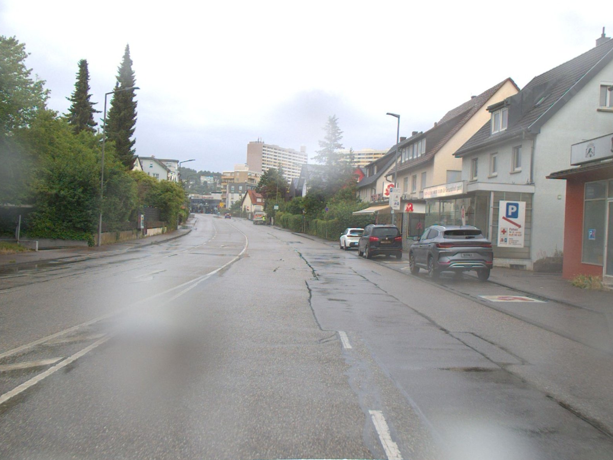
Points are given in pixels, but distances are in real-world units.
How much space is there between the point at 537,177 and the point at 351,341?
22665mm

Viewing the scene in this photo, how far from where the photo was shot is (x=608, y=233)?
18.2 m

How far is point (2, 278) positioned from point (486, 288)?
12873 millimetres

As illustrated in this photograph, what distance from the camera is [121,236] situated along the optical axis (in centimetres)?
4171

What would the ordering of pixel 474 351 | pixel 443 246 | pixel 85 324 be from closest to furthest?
pixel 474 351
pixel 85 324
pixel 443 246

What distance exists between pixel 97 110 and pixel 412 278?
6197 cm

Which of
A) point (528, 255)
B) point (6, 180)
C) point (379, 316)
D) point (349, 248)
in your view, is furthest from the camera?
point (349, 248)

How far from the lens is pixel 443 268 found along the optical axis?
19975 millimetres

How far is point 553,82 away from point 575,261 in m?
14.9

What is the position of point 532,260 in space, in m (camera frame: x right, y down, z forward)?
(10.30, 1.30, 28.73)

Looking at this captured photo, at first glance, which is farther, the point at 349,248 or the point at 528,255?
the point at 349,248

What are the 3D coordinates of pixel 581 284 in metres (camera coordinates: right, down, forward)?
(7.66, 1.44, 17.61)

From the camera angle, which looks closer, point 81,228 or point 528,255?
point 528,255

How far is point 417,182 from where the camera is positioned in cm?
4985

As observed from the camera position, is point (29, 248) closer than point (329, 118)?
Yes

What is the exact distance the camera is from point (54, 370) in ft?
22.0

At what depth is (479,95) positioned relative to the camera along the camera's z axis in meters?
50.1

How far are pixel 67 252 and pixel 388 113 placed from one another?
64.5 feet

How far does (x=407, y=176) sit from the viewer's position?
2063 inches

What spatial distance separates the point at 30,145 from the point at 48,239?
37.0ft

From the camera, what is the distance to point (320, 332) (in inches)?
375

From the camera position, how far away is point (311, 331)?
381 inches

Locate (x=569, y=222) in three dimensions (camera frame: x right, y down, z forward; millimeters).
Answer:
(8734, -230, 20952)
